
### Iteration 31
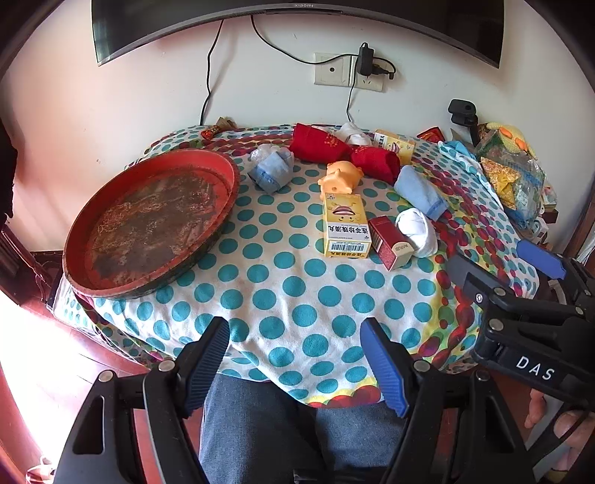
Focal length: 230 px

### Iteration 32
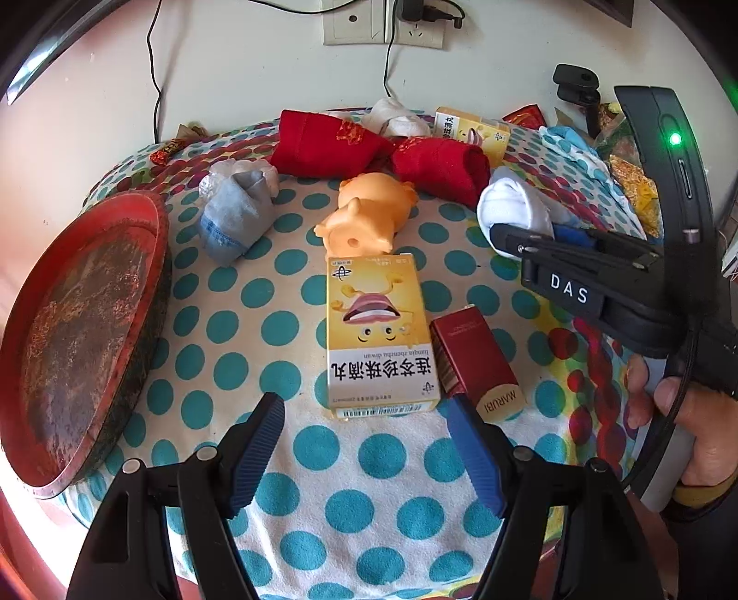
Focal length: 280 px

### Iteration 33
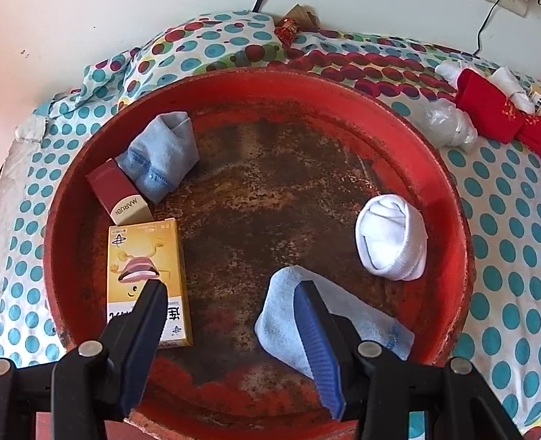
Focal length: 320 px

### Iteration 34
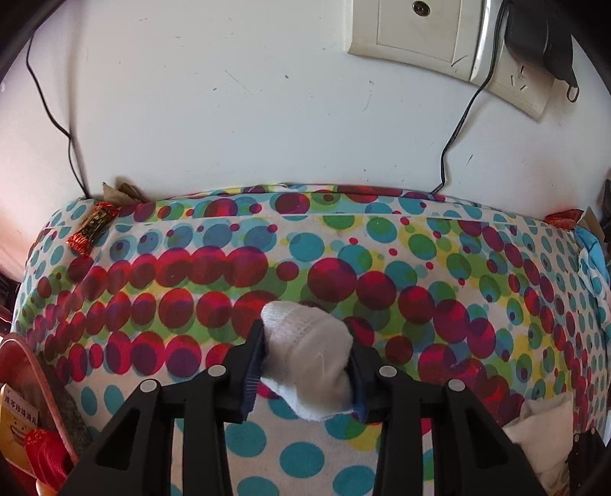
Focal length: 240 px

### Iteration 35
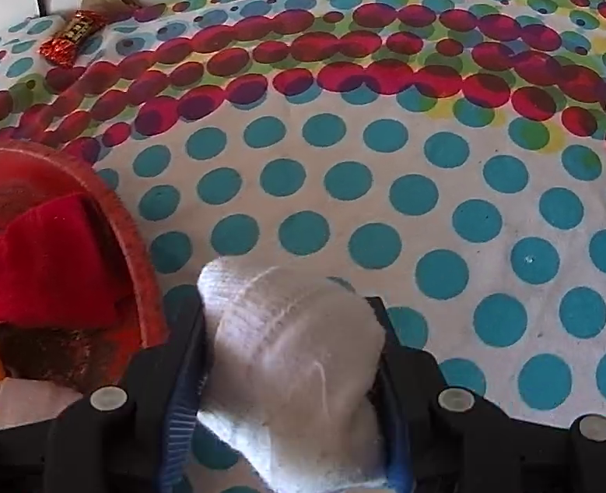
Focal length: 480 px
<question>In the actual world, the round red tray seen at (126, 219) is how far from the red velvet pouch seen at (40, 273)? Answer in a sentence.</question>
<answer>From the round red tray seen at (126, 219) to the red velvet pouch seen at (40, 273) it is 4.6 centimetres.</answer>
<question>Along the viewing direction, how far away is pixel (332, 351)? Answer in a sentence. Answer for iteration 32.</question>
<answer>In camera coordinates, pixel (332, 351) has a depth of 12.9 centimetres.</answer>
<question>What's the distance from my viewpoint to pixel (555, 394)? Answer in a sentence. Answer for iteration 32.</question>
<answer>Relative to the camera, pixel (555, 394) sits at a depth of 14.5 centimetres.</answer>
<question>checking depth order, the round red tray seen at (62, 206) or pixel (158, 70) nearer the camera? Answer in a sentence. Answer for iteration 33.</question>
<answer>Comparing how far the round red tray seen at (62, 206) and pixel (158, 70) are from the camera, the nearer is the round red tray seen at (62, 206).</answer>
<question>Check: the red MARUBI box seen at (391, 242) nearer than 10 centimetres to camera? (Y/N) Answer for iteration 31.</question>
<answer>N.</answer>
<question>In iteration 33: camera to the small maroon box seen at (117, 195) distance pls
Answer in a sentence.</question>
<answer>The z-distance from the camera to the small maroon box seen at (117, 195) is 22.2 centimetres.</answer>
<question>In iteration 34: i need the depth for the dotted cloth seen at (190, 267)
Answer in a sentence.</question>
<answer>The dotted cloth seen at (190, 267) has a depth from the camera of 15.8 centimetres.</answer>
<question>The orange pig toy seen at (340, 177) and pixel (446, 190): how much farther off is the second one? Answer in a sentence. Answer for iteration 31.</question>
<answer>The difference in camera distance, pixel (446, 190) minus the orange pig toy seen at (340, 177), is 7.0 centimetres.</answer>
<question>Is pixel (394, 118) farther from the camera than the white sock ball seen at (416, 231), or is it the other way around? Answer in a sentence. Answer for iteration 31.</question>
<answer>Given pixel (394, 118) and the white sock ball seen at (416, 231), the farther one from the lens is pixel (394, 118).</answer>
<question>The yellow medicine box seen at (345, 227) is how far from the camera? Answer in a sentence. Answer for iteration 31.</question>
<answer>The distance between the lens and the yellow medicine box seen at (345, 227) is 25.1 centimetres.</answer>
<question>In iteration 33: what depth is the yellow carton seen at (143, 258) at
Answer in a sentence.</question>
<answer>Along the camera's viewing axis, the yellow carton seen at (143, 258) is 19.8 centimetres out.</answer>
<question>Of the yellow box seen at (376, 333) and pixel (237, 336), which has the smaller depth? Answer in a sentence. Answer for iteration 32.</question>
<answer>Out of the yellow box seen at (376, 333) and pixel (237, 336), closest to the camera is the yellow box seen at (376, 333).</answer>
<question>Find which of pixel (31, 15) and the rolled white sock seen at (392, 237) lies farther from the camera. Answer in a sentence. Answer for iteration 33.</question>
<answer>From the camera's viewpoint, the farther of pixel (31, 15) and the rolled white sock seen at (392, 237) is pixel (31, 15).</answer>
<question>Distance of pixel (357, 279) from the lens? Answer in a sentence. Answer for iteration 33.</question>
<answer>The distance between the camera and pixel (357, 279) comes out to 23.2 centimetres.</answer>
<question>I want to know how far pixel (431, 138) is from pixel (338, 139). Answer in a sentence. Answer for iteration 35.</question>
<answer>distance from pixel (431, 138) to pixel (338, 139) is roughly 5.0 centimetres</answer>
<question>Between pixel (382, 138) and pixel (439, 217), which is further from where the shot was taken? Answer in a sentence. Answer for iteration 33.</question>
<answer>As for pixel (439, 217) and pixel (382, 138), the farther away is pixel (382, 138).</answer>
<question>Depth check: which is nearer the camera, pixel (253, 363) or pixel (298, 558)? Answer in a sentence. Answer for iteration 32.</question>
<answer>Of pixel (298, 558) and pixel (253, 363), the one nearer the lens is pixel (298, 558).</answer>
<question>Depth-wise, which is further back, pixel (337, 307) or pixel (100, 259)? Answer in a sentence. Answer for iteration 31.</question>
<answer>From the camera's viewpoint, the farther of pixel (337, 307) and pixel (100, 259) is pixel (100, 259).</answer>
